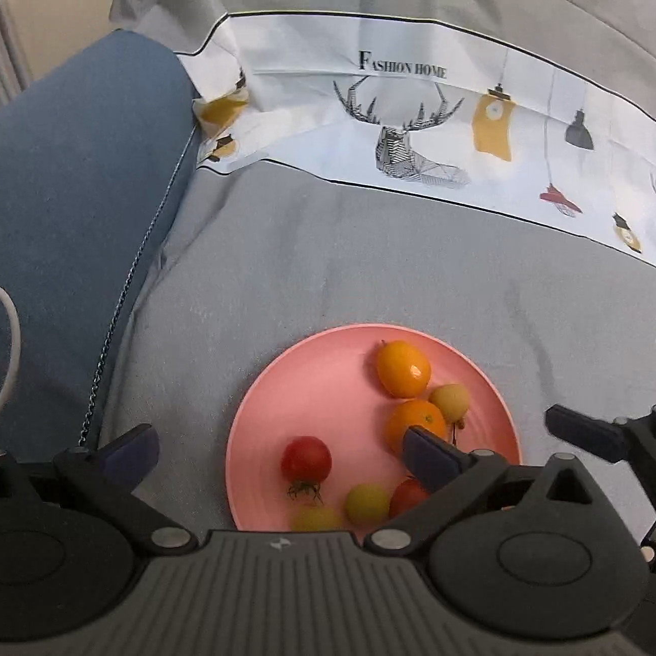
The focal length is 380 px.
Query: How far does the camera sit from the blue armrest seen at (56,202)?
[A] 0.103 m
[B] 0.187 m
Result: [B] 0.187 m
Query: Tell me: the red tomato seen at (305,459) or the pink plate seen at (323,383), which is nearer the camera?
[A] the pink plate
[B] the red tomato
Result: [B] the red tomato
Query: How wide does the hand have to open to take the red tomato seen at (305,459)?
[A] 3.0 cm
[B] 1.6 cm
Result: [A] 3.0 cm
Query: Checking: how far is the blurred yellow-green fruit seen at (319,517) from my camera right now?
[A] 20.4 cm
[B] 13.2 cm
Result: [A] 20.4 cm
